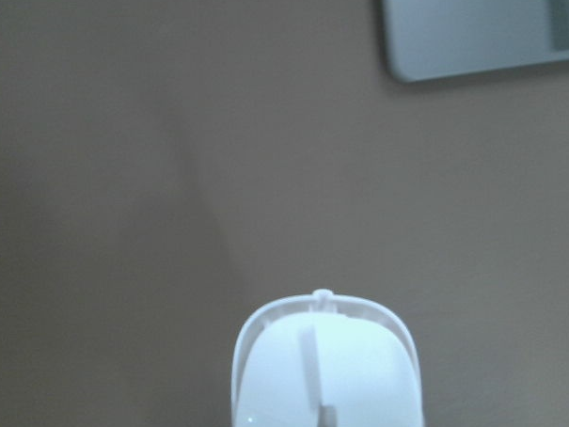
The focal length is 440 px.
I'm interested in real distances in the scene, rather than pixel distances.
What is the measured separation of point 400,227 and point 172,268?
0.123 m

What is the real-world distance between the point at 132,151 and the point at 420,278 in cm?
16.7

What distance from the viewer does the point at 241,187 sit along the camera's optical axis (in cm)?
22.5

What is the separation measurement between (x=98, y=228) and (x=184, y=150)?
2.26 inches

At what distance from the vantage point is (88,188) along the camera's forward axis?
0.706 ft

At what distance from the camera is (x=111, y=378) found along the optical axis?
22.3 centimetres

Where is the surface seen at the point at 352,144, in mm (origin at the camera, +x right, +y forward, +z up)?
(36, 231, 37)

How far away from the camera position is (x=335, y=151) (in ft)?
0.755

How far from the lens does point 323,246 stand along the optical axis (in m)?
0.233

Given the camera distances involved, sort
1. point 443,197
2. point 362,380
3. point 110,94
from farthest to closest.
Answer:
point 443,197, point 110,94, point 362,380

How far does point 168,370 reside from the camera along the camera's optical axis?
226 millimetres

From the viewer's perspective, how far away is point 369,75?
225 mm

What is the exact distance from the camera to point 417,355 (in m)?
0.243

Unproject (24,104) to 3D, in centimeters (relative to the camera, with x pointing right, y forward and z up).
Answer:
(-12.4, 20.9, 5.2)

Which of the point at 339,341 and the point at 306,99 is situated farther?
the point at 306,99

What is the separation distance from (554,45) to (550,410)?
210mm

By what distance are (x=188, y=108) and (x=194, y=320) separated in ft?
0.355

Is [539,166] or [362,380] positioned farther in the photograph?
[539,166]

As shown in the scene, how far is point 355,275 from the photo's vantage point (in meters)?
0.236

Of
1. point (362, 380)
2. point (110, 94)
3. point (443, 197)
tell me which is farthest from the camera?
point (443, 197)

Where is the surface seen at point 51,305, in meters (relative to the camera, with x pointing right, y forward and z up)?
(-0.116, 0.217, -0.045)

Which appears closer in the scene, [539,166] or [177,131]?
[177,131]

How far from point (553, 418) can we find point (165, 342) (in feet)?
0.757
